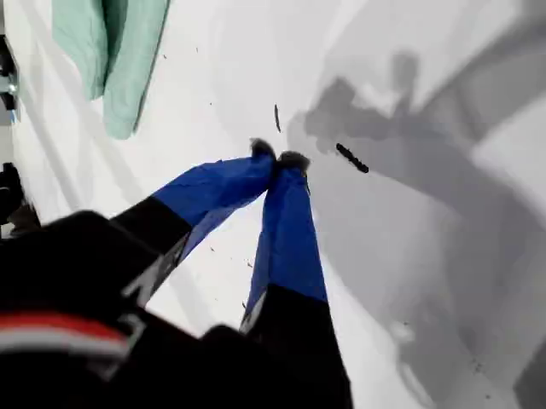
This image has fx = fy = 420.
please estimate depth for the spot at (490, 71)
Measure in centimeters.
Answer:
9.9cm.
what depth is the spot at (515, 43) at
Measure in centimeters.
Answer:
9.3cm.
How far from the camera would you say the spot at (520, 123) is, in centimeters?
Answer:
9.7cm.
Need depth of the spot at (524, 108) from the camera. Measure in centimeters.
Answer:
9.6cm.
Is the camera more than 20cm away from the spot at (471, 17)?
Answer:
Nope.
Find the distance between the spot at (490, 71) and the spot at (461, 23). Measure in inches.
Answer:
0.5in.
